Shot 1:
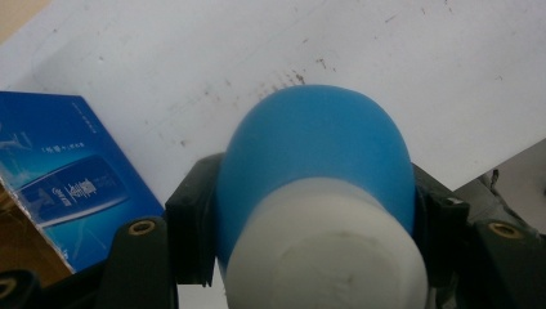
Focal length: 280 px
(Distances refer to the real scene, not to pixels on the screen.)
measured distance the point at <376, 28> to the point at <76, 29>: 38.6 cm.
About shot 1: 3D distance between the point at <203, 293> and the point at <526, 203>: 123.2 cm.
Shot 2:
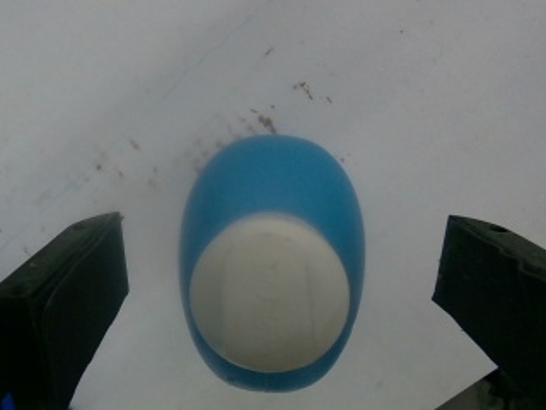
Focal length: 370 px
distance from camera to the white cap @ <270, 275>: 6.9 cm.
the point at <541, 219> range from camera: 26.5 cm.
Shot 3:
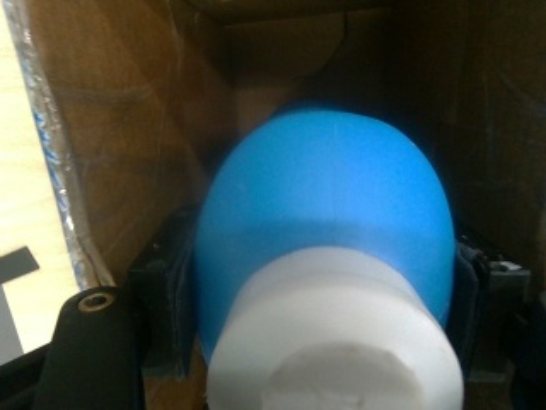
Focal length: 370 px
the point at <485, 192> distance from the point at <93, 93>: 8.8 cm.
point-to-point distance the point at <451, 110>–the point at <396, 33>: 11.1 cm.
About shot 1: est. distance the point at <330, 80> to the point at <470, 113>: 18.6 cm.
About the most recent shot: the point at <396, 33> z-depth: 18.5 cm.
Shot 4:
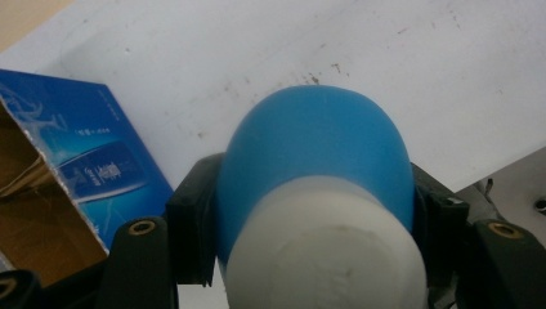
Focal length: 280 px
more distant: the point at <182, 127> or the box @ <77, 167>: The point at <182, 127>.
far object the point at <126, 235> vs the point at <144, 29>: The point at <144, 29>.
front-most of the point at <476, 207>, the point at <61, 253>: The point at <61, 253>.
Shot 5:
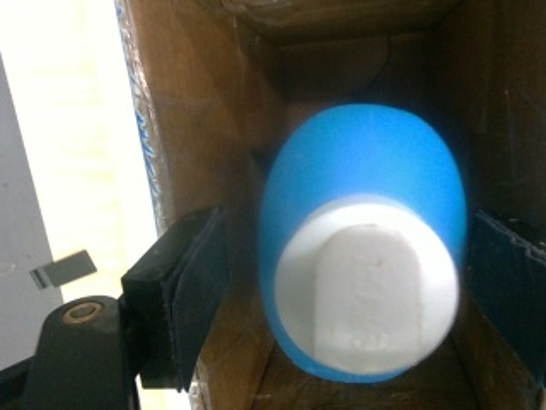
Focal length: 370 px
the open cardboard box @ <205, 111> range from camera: 11.8 cm.
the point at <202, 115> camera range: 11.6 cm.
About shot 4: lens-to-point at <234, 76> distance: 38.6 cm.
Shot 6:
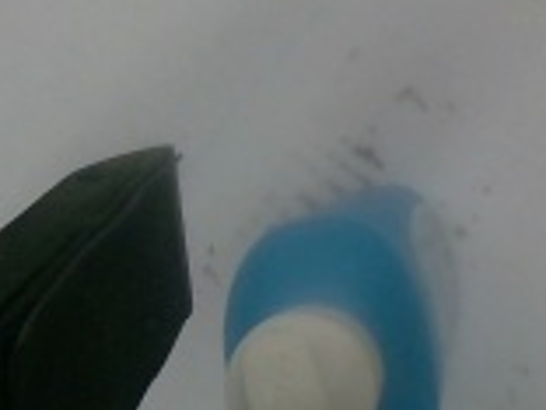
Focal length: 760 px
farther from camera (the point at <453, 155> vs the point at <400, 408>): The point at <453, 155>.
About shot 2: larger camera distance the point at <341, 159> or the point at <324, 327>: The point at <341, 159>.
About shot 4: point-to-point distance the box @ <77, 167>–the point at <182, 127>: 15.3 cm.
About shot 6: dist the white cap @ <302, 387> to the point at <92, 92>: 25.2 cm.
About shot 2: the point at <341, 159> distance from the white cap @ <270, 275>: 20.0 cm.
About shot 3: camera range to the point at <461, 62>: 8.8 cm.
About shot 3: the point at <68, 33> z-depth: 7.5 cm.
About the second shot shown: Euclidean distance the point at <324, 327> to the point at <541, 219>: 25.8 cm.
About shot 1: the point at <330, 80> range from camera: 35.8 cm.
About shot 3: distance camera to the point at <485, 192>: 7.7 cm.
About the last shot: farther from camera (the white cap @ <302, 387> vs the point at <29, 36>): The point at <29, 36>.
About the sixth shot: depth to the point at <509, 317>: 33.6 cm.
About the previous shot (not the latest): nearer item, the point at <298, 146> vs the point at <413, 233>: The point at <413, 233>.
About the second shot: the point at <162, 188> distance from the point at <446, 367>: 24.2 cm.
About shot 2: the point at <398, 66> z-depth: 25.1 cm.
